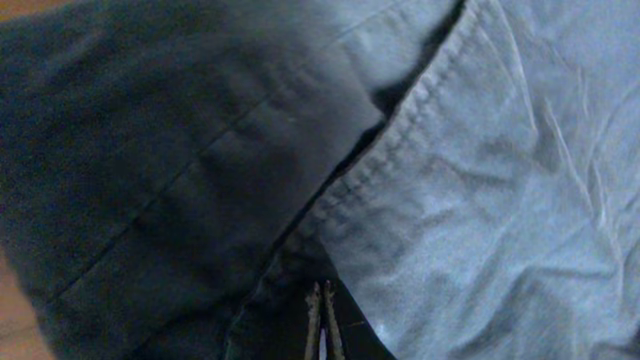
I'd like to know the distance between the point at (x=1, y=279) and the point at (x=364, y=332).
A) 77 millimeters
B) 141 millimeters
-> A) 77 millimeters
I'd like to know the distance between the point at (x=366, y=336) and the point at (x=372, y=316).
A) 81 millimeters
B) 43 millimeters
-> B) 43 millimeters
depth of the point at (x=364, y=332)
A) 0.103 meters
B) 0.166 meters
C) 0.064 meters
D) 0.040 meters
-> C) 0.064 meters
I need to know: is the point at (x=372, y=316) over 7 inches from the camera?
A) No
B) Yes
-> A) No
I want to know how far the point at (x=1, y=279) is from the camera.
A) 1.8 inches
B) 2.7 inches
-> B) 2.7 inches
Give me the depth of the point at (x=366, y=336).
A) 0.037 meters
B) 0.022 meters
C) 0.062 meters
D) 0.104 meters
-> C) 0.062 meters
